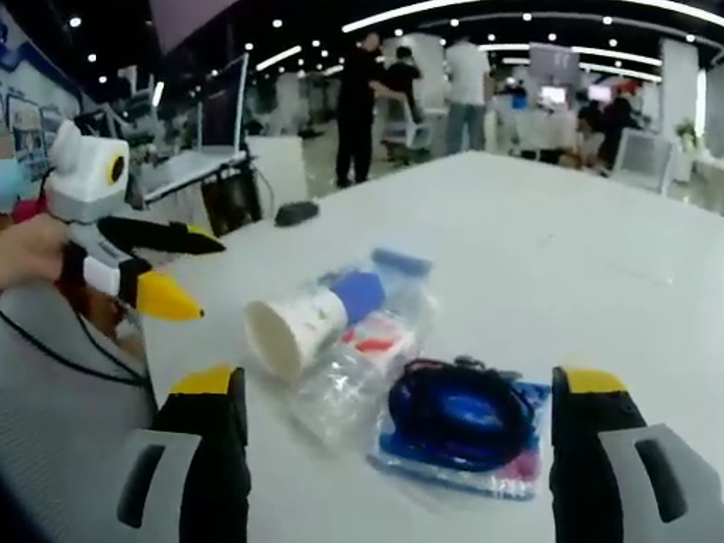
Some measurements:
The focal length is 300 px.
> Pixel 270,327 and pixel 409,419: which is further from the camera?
pixel 270,327
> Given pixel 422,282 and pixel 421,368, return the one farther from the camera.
pixel 422,282
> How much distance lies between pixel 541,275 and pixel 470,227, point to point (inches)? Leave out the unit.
7.0
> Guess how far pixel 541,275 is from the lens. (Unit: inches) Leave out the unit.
13.9
